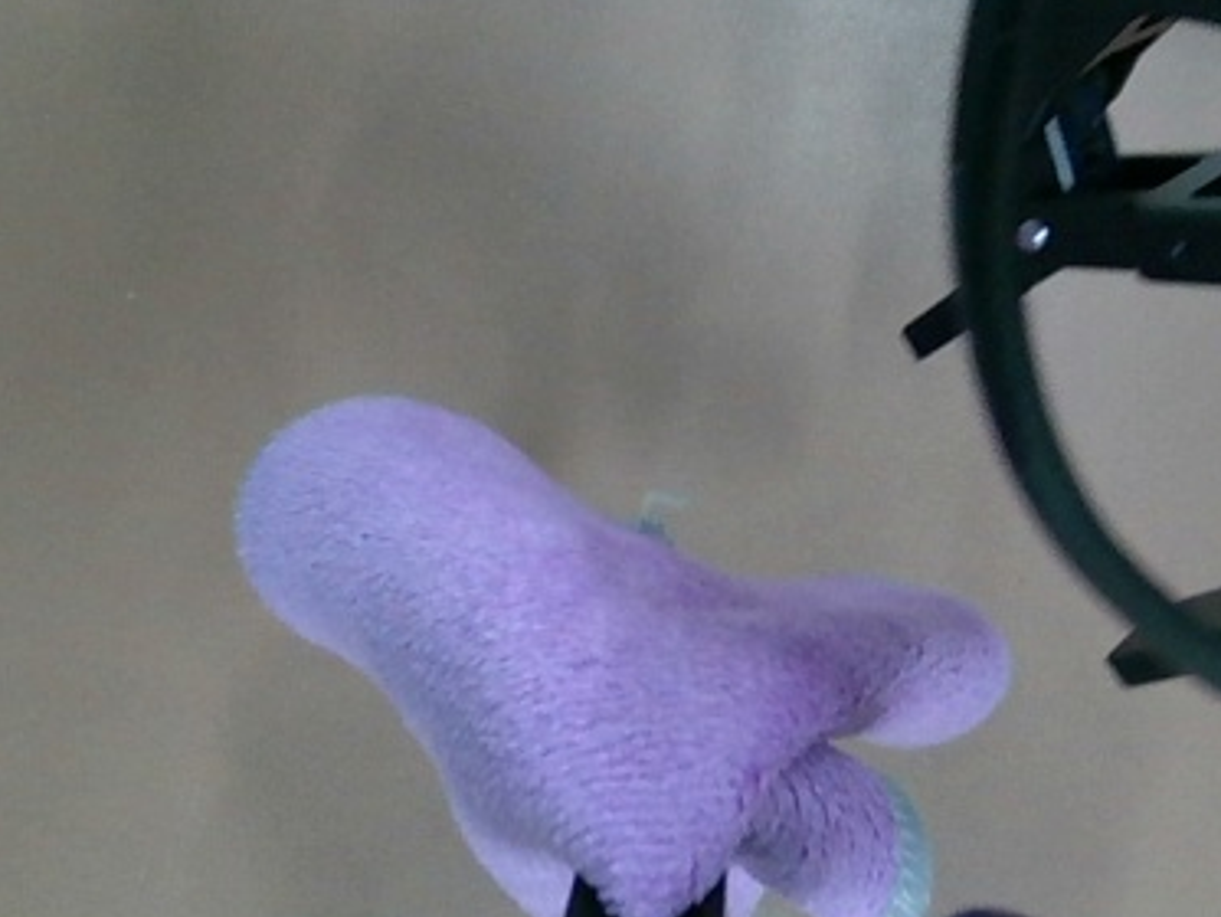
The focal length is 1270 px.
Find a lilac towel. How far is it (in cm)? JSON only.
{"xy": [633, 709], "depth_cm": 14.7}
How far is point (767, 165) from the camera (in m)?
0.464
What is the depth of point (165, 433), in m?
0.434
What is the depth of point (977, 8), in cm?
13.5
